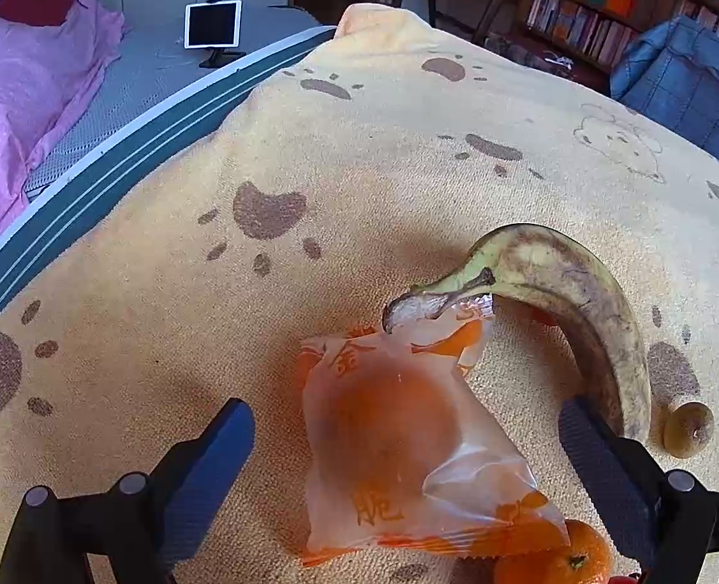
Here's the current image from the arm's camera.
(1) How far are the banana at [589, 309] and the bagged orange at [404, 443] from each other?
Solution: 8.9 centimetres.
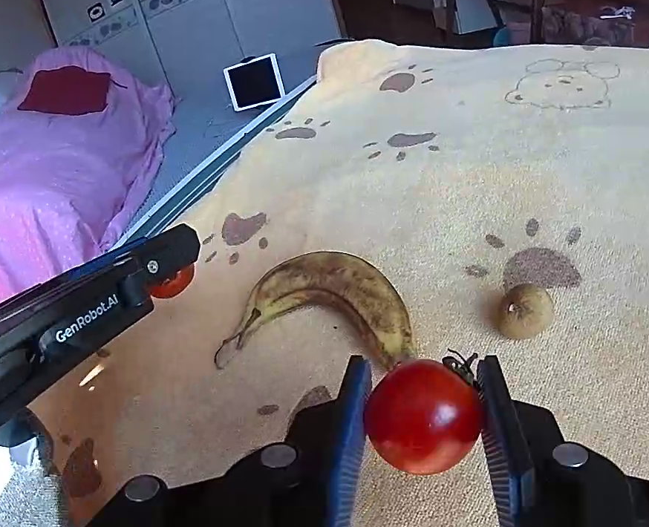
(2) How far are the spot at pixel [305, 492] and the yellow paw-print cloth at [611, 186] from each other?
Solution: 27.4 centimetres.
